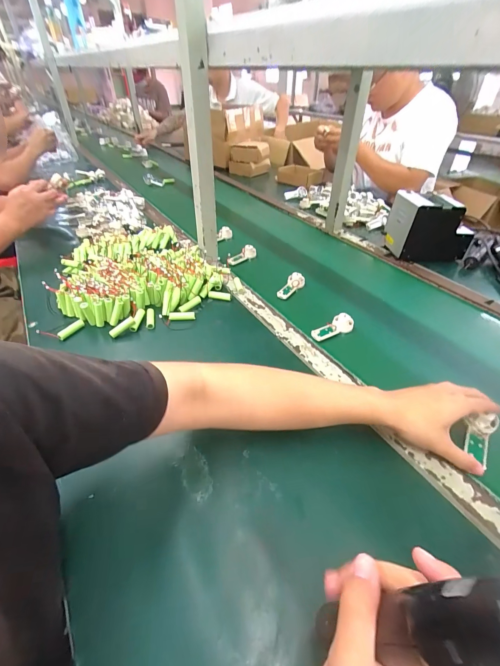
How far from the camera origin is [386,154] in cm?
130.9

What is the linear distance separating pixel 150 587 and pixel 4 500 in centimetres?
17.5

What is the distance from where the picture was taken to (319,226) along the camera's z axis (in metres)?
1.039

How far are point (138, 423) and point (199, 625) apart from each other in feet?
0.639

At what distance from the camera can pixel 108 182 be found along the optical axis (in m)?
1.340

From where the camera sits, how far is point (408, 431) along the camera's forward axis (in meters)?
0.387

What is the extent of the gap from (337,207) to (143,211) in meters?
0.652

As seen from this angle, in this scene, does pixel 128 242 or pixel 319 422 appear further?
pixel 128 242

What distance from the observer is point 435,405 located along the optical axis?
1.270 ft

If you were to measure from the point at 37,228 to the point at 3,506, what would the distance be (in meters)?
0.940

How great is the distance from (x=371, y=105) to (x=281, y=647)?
5.206ft

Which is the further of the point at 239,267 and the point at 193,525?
the point at 239,267

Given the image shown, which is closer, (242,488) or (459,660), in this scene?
(459,660)

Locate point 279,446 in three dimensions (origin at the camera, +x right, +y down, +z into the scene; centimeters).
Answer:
(4.0, 15.7, 43.3)

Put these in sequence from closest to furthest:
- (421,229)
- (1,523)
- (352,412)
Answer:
(1,523)
(352,412)
(421,229)

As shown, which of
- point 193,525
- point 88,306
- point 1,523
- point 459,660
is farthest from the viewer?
point 88,306

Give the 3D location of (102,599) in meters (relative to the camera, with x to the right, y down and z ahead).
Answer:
(-0.142, 0.257, 0.300)

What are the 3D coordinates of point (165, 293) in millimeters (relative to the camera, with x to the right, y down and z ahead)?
(-170, -79, 627)

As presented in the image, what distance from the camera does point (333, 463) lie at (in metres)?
0.421

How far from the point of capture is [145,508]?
352mm

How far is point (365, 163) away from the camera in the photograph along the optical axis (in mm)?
1182

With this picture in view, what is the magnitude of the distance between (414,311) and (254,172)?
104.0cm

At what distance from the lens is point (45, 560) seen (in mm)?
276
